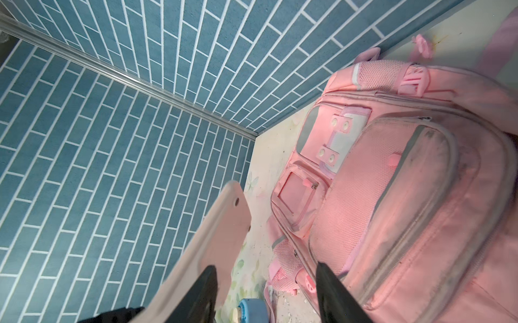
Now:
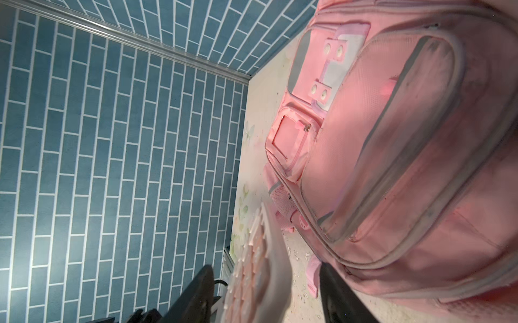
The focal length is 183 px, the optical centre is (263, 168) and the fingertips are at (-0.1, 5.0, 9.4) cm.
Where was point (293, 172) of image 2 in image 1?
[300, 228]
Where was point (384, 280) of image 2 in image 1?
out of view
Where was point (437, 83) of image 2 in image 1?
[438, 162]
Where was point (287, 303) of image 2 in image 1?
out of view
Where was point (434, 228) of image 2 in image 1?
[455, 298]
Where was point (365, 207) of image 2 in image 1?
[383, 270]
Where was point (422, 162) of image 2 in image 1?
[433, 229]
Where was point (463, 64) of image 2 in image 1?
[457, 150]
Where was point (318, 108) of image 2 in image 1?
[326, 169]
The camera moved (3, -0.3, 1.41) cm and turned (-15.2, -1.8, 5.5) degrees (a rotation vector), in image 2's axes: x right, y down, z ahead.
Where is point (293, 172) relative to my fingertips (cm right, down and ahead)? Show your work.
In image 1: (300, 228)
Lens distortion: small
Corrected for the turn = (300, 228) rotated by (15.2, 1.8, -5.5) degrees = (307, 174)
Parallax in x = 307 - 293 = 14 px
Pixels from centre = 307 - 263 = 44 px
Depth = (focal length · move right - pixels from centre · move ahead) / parallax = (183 · 3 - 44 · 1.41) / 14 = (549 - 62.04) / 14 = 486.96 / 14 = 34.8 cm
Right of the camera = (x - centre x) · depth / focal length = (293 - 263) · 34.8 / 183 = 5.7 cm
Down from the camera = (y - centre y) · depth / focal length = (172 - 168) · 34.8 / 183 = 0.8 cm
Offset = (right, down, depth) - fingertips = (5.7, 0.8, 34.8) - (-0.1, 5.0, 9.4) = (5.8, -4.2, 25.4) cm
Between the fingers? no
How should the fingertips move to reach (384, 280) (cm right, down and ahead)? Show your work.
In image 1: out of view, so can't triangulate
Estimated depth ≈ 17.7 cm
Right of the camera ≈ 11.8 cm
Down from the camera ≈ 10.1 cm
Offset = (right, down, depth) - fingertips = (11.8, 10.1, 17.7) - (-0.1, 5.0, 9.4) = (11.9, 5.1, 8.3) cm
Between the fingers? no
